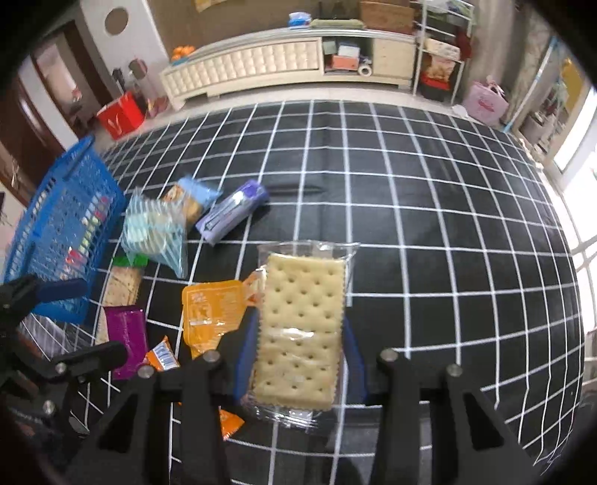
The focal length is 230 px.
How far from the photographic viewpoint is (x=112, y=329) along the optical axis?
16.9 cm

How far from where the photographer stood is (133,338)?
0.567ft

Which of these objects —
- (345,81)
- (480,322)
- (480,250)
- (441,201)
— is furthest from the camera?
(345,81)

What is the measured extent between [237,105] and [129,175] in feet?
3.80

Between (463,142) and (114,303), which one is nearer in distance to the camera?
(114,303)

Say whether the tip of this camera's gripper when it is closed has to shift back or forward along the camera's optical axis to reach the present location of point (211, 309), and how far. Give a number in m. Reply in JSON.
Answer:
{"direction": "forward", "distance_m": 0.059}

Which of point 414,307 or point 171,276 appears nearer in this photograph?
point 414,307

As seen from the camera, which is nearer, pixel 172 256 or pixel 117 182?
pixel 172 256

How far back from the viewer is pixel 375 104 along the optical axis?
31.7 cm

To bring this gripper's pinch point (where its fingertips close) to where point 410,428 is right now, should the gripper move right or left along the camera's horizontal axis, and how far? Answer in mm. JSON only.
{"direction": "right", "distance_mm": 27}

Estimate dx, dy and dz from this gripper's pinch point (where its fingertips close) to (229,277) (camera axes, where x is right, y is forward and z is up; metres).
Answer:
(-0.068, 0.078, 0.014)

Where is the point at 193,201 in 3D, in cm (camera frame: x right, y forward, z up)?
(-11.6, 22.6, 5.7)

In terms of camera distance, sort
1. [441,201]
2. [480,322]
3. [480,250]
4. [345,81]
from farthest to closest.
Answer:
[345,81] > [441,201] > [480,250] > [480,322]

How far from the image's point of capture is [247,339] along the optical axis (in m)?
0.08

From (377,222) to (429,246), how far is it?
5.8cm

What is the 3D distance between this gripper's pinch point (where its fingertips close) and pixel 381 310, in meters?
0.08

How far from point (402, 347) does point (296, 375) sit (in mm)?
111

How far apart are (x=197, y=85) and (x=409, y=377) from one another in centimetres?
179.0

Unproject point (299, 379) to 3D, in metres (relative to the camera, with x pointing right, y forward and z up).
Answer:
(0.000, 0.095, -0.059)

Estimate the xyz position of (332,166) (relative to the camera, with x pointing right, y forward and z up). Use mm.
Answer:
(38, 255, 102)

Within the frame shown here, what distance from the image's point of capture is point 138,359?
166mm

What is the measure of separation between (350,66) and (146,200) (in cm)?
145.8

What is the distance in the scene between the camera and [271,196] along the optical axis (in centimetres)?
24.3

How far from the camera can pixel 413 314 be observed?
173 mm

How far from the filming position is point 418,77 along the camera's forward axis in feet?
3.17

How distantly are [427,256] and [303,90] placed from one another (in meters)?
1.41

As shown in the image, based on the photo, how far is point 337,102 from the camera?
1.071 feet
